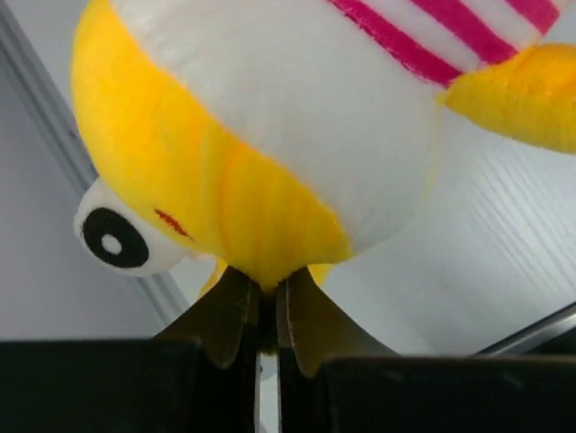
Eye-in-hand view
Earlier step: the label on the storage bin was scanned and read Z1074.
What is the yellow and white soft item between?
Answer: Your gripper's fingers
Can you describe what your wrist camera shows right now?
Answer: A yellow and white plush toy with pink stripes is pinched at the bottom by dark gripper fingers, with a pale surface behind it.
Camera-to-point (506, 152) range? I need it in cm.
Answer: 36.3
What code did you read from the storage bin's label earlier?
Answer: The storage bin's label read Z1074.
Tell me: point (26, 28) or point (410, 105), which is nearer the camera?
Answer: point (410, 105)
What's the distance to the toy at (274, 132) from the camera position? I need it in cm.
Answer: 9.7
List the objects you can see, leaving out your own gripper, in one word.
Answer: Toy
